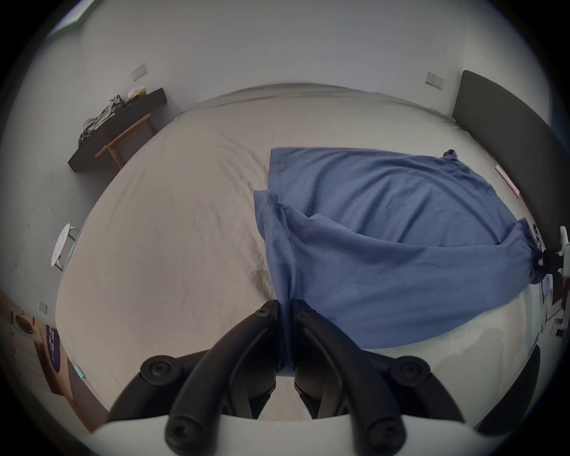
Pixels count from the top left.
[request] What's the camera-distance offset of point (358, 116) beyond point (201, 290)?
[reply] With point (201, 290) set to zero depth, point (358, 116) sits at 28.5 cm.
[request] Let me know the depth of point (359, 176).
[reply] Point (359, 176) is at a depth of 27.8 cm.
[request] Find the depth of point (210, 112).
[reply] The picture puts point (210, 112) at a depth of 64.8 cm.
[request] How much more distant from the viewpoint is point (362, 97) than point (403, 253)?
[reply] The additional distance from the camera to point (362, 97), beyond point (403, 253), is 49.0 cm.
